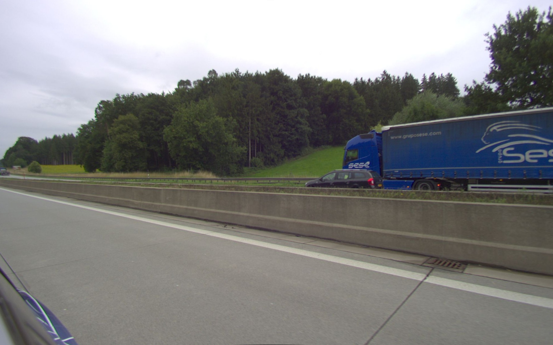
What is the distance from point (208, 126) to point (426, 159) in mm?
46026

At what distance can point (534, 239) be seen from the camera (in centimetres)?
430

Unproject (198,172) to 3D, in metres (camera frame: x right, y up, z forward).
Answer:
(-14.59, -0.21, 57.23)

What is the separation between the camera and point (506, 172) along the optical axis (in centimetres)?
1358

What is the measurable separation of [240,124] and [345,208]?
70.7 m

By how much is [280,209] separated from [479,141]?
12.4 metres

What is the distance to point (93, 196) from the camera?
16.8m

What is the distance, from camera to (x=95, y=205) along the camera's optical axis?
14.3m

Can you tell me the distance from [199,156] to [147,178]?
11.3m

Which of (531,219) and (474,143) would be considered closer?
(531,219)

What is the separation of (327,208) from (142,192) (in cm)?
927

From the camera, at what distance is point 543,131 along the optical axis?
502 inches

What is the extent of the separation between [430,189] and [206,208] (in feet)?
21.5

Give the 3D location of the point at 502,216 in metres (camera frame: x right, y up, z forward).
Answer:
(3.62, -0.68, 4.52)

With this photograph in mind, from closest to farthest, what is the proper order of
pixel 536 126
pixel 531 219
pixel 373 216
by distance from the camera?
1. pixel 531 219
2. pixel 373 216
3. pixel 536 126

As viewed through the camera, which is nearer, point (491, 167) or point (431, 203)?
point (431, 203)

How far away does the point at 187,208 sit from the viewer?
10232 millimetres

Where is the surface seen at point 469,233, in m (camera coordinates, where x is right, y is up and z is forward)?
(3.29, -1.01, 4.79)

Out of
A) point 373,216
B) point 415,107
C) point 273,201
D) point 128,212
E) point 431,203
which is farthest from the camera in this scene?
point 415,107

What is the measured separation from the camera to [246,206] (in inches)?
327

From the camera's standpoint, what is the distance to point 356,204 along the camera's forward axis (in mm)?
6160

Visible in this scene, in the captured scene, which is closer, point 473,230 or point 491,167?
point 473,230

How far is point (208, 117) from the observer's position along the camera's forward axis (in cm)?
6107
